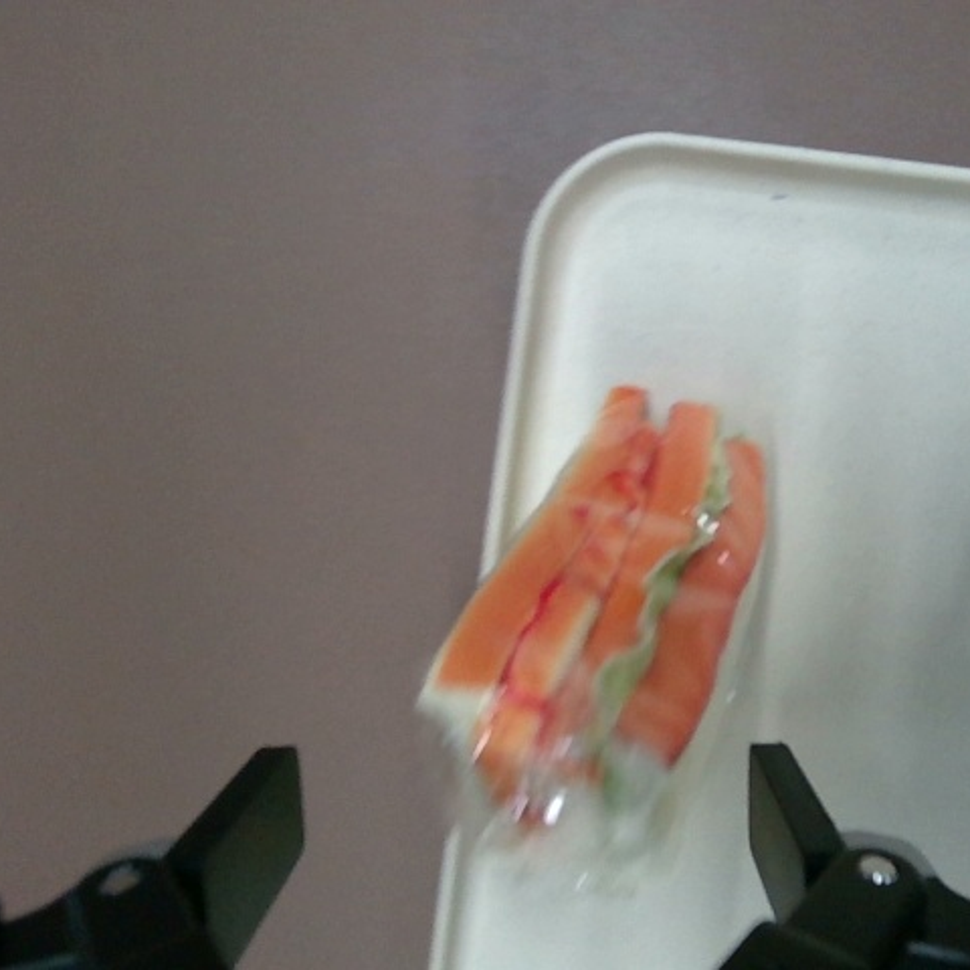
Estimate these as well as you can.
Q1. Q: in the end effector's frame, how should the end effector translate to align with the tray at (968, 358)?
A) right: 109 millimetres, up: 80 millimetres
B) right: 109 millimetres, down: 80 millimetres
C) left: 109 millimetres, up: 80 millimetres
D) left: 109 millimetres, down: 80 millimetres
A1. A

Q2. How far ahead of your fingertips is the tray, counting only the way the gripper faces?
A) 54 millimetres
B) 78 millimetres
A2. A

